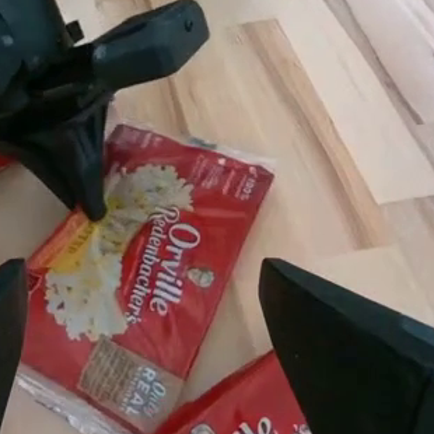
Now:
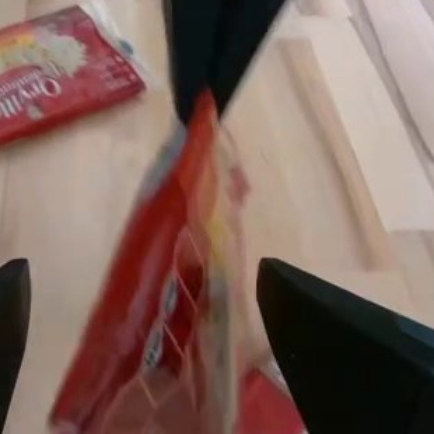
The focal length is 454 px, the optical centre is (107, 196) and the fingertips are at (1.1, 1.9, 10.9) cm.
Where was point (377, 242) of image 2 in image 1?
[370, 217]
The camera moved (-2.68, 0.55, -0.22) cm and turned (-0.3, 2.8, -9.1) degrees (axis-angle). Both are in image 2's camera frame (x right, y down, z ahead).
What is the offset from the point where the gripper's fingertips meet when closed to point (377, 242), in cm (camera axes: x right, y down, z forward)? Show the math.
Same point in image 1: (370, 217)
Lens distortion: small
With the camera's turn undone = (370, 217) rotated by (0.3, -2.8, 9.1) degrees = (335, 253)
Shift in x = 335 − 377 = -42 px
Pixels from centre = 335 − 107 = 228 px
Depth = (focal length × move right − pixels from centre × move ahead) / shift = (454 × (-2.68) − 228 × (-0.22)) / (-42) = (-1216.72 − (-50.16)) / (-42) = -1166.56 / (-42) = 27.8 cm
Right of the camera ≈ 16.7 cm
Down from the camera ≈ 2.9 cm
From the fingertips = (right, down, depth) − fingertips = (16.7, 2.9, 27.8) − (1.1, 1.9, 10.9) = (15.6, 1.0, 16.9) cm
Between the fingers? no
